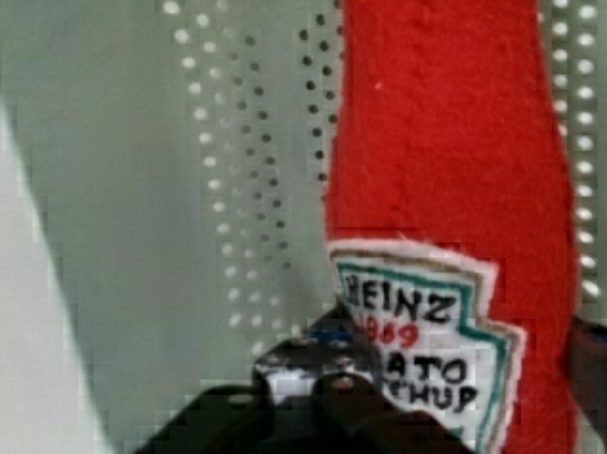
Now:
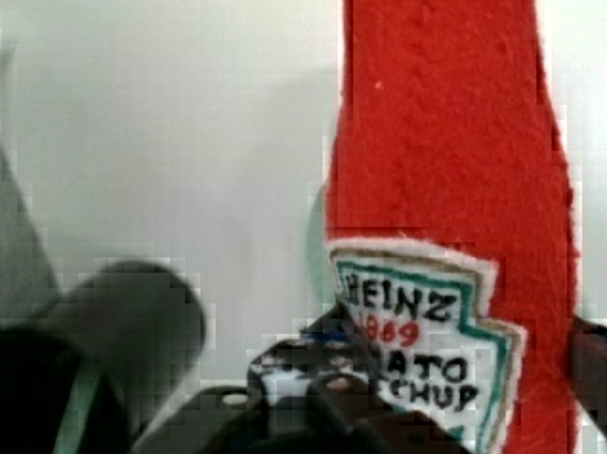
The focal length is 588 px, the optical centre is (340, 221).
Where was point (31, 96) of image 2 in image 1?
out of view
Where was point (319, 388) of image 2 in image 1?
on the gripper
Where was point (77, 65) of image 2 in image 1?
out of view
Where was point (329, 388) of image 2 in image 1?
on the gripper
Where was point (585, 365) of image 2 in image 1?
on the gripper
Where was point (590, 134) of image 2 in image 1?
out of view
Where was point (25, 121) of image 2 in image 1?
out of view
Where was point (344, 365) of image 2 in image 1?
on the gripper
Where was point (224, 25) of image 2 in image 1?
out of view
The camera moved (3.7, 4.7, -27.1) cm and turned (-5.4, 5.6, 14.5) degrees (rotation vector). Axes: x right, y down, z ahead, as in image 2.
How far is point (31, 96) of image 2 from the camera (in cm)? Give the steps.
In image 1: out of view, so can't triangulate
Estimated depth: about 41.9 cm
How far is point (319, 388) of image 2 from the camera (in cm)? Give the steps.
In image 1: it moves with the camera, so can't triangulate
Estimated depth: about 10.6 cm
